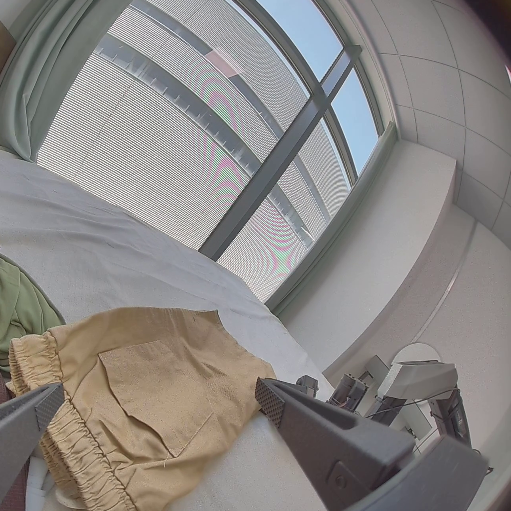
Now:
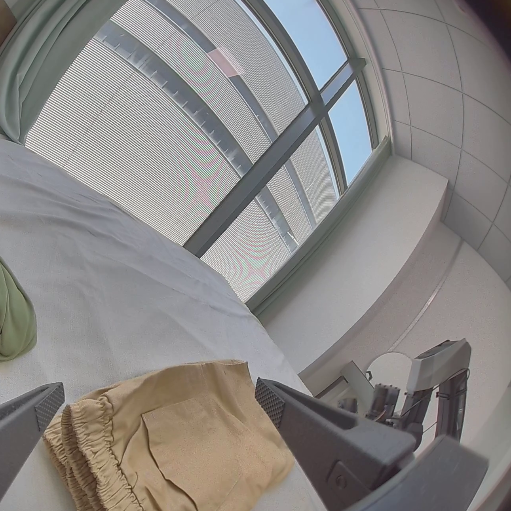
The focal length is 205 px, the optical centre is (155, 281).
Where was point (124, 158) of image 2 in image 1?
[134, 168]
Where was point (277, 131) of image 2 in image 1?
[282, 127]
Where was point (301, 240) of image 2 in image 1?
[317, 234]
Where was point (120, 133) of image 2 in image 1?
[128, 144]
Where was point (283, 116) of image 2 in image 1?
[286, 111]
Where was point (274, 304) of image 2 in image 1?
[295, 301]
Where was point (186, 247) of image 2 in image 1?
[201, 251]
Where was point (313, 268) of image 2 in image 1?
[330, 262]
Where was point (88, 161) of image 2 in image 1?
[99, 174]
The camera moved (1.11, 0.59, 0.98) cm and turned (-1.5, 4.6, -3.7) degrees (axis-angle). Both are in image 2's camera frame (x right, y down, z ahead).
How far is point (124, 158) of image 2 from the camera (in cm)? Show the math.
Match in image 1: (134, 168)
Lens distortion: too large to triangulate
Depth: about 102.7 cm
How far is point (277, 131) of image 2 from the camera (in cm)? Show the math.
Match in image 1: (282, 127)
Lens distortion: too large to triangulate
Depth: about 118.0 cm
